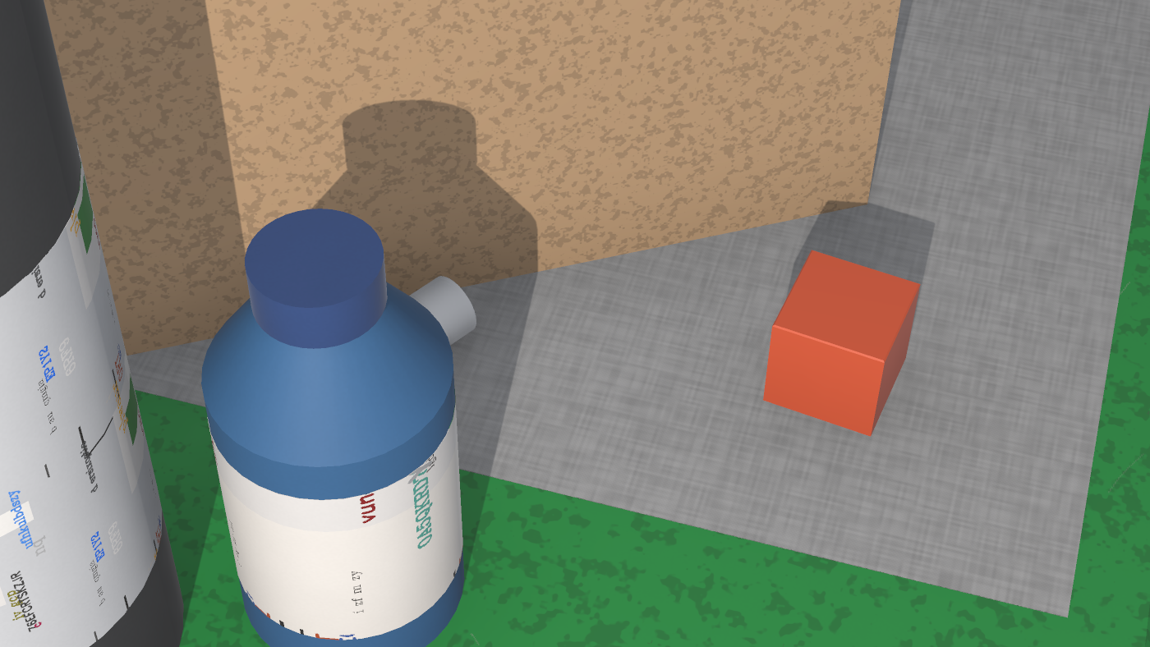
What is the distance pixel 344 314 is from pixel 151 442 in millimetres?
146

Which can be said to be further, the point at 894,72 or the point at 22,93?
the point at 894,72

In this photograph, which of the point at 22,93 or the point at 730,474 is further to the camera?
the point at 730,474

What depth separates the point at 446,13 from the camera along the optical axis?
0.520 meters

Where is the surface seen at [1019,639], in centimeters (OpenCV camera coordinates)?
(11.4, 8.1, 51.6)

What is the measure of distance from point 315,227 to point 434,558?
0.309 ft

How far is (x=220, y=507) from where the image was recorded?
541 mm

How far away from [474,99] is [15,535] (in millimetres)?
184

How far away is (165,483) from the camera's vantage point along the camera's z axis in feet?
1.793

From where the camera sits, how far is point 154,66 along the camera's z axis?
1.659 ft

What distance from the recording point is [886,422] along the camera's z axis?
56.3 centimetres

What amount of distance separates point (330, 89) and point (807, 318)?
141mm

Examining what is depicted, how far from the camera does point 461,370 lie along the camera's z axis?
57.4cm

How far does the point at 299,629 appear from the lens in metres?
0.495

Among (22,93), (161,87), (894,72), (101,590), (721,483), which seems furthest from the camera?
(894,72)

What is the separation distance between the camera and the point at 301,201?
0.553 metres

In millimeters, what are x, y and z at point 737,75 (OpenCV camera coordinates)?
(45, -70, 566)
